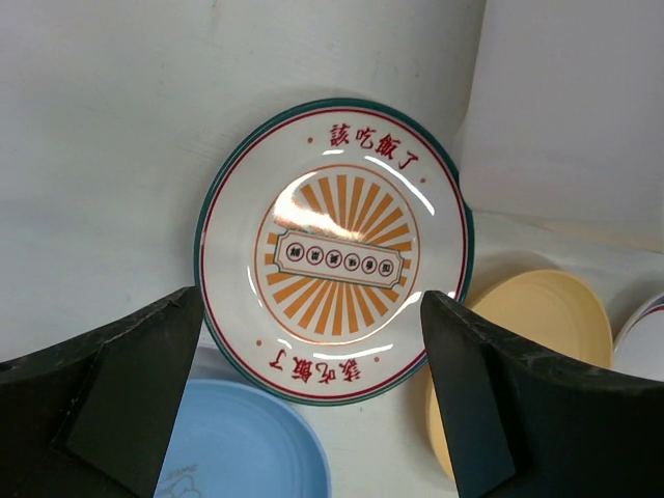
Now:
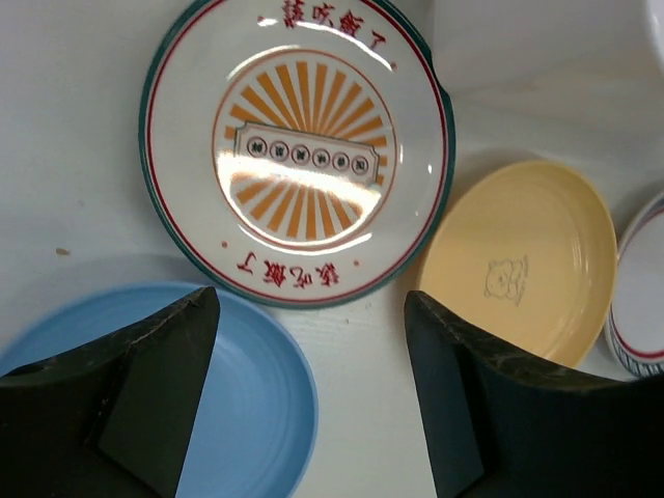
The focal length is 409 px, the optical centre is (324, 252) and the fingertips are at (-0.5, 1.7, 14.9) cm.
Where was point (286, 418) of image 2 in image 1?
out of view
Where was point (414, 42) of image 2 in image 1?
[443, 161]
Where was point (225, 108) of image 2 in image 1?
[270, 216]
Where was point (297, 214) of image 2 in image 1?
[326, 312]
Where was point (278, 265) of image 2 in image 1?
[305, 361]
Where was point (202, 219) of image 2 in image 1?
[241, 319]
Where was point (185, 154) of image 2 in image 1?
[231, 258]
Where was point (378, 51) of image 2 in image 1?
[410, 168]
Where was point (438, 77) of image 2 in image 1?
[462, 192]
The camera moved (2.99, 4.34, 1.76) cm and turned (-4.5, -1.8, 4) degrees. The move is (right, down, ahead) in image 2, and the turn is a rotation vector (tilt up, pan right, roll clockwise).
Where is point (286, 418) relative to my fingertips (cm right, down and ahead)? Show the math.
Same point in image 1: out of view, so can't triangulate
Estimated depth ~ 28.7 cm
Right of the camera = (x - centre x) * depth / focal length = (286 - 324) * 28.7 / 409 = -2.7 cm
Down from the camera = (y - centre y) * depth / focal length = (418 - 252) * 28.7 / 409 = 11.6 cm
From the fingertips = (right, down, depth) - fingertips = (-2.7, 11.6, 28.7) - (-0.5, 1.7, 14.9) = (-2.2, 9.9, 13.8) cm
Between the fingers? no
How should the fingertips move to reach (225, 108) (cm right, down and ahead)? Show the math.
Same point in image 1: (270, 216)
Lens distortion: small
Without the rotation = (270, 216) rotated by (4.5, 1.8, -4) degrees = (279, 187)
Disparity in y = 187 - 108 = 79 px
Pixels from centre = 187 - 252 = -65 px
Depth = (focal length * move down - pixels from centre * move ahead) / disparity = (409 * 4.34 - (-65) * 1.76) / 79 = (1775.06 - (-114.4)) / 79 = 1889.46 / 79 = 23.9 cm
Right of the camera = (x - centre x) * depth / focal length = (225 - 324) * 23.9 / 409 = -5.8 cm
Down from the camera = (y - centre y) * depth / focal length = (108 - 252) * 23.9 / 409 = -8.4 cm
From the fingertips = (right, down, depth) - fingertips = (-5.8, -8.4, 23.9) - (-0.5, 1.7, 14.9) = (-5.3, -10.1, 9.0) cm
Between the fingers? no
